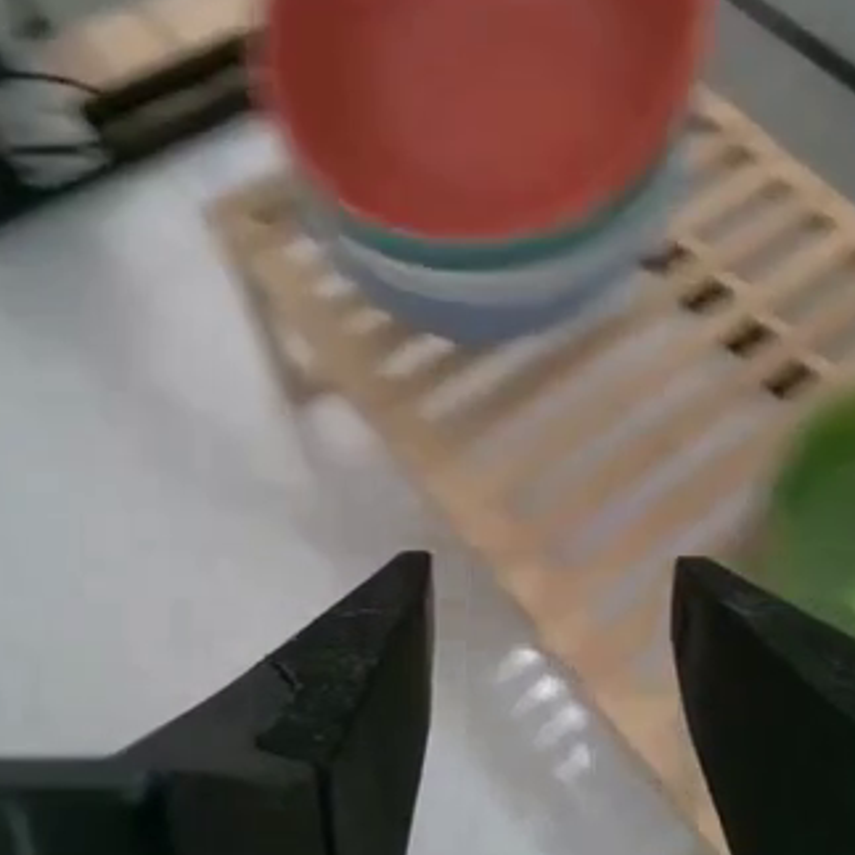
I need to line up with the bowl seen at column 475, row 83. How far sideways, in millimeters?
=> 11 to the left
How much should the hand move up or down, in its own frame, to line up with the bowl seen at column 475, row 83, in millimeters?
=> 69 up
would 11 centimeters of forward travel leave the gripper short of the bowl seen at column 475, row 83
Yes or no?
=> yes
